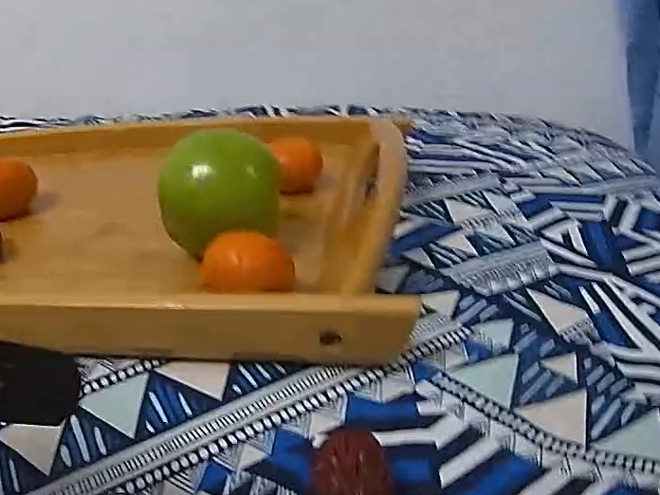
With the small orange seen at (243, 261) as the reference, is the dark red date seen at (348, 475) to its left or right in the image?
right
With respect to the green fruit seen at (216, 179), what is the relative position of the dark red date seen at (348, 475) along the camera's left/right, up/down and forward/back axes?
right: 5.0cm, down: 10.7cm and back: 9.4cm
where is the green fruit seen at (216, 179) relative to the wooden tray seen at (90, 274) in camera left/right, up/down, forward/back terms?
right: 6.2cm, up: 3.8cm and back: 2.4cm
